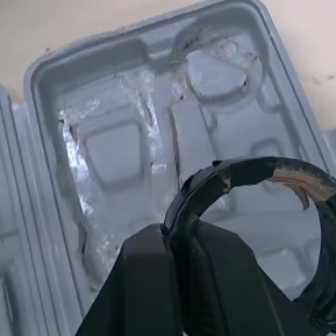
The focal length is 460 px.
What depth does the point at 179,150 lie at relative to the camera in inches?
8.77

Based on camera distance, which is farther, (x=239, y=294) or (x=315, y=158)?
(x=315, y=158)

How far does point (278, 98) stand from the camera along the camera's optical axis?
8.85 inches

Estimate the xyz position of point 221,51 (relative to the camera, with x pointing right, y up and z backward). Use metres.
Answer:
(0.026, 0.058, -0.235)

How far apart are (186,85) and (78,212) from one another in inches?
3.27

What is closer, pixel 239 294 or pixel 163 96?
pixel 239 294

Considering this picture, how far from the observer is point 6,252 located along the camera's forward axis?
0.205m

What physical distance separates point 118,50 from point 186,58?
0.035 meters

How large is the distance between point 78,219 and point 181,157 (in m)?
0.057

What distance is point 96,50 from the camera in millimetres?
228

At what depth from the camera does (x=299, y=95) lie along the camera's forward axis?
0.712 ft

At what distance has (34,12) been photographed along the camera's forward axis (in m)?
0.264

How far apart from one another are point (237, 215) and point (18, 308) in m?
0.106

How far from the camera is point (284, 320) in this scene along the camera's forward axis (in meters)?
0.066

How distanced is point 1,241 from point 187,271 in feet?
0.488

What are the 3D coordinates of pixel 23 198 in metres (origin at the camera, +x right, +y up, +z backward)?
(-0.068, -0.014, -0.210)

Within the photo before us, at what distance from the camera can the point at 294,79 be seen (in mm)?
220

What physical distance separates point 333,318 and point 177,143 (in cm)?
14.1

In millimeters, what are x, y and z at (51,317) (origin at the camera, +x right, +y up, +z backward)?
(-50, -65, -191)

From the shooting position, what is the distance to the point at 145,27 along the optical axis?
227 millimetres
